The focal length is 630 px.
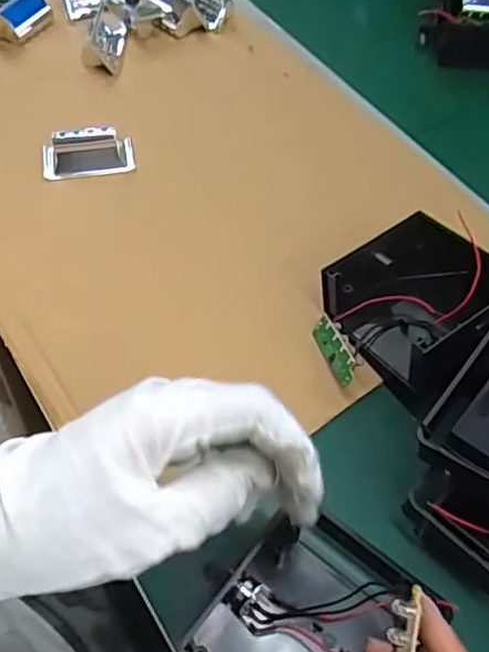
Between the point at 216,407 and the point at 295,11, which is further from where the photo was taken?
the point at 295,11

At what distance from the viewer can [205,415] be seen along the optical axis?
0.729 ft

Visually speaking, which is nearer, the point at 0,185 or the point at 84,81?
the point at 0,185

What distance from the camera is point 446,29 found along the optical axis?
22.53 inches

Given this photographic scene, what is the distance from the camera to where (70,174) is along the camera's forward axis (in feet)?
1.54

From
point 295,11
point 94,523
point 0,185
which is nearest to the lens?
point 94,523

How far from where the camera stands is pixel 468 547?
11.73 inches

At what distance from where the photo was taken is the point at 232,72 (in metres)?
0.55

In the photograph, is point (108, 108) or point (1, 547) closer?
point (1, 547)

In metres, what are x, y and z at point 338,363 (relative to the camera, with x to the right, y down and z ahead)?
(0.056, 0.022, 0.374)

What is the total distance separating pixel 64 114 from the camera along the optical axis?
1.667 feet

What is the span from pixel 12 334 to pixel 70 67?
0.861 feet

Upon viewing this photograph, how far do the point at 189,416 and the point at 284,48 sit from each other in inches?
16.72

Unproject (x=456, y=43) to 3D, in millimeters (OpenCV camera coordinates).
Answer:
(191, -255, 572)

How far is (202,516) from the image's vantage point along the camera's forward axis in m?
0.23

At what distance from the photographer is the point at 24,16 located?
0.56m

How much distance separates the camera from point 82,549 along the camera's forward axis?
21.4 cm

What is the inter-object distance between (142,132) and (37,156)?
0.313 ft

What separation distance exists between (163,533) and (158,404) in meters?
0.04

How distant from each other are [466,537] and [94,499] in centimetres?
18.1

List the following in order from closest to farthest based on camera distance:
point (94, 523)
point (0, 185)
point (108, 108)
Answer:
point (94, 523), point (0, 185), point (108, 108)

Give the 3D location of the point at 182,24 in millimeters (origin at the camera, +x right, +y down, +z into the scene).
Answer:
(-55, -266, 559)
